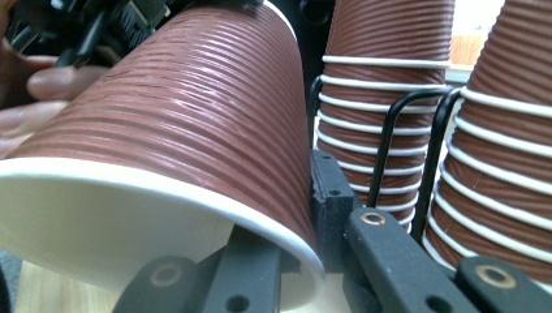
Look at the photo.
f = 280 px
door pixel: Not in the image
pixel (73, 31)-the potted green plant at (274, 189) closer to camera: Not in this picture
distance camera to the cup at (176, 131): 6.1 cm
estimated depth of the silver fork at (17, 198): No silver fork visible
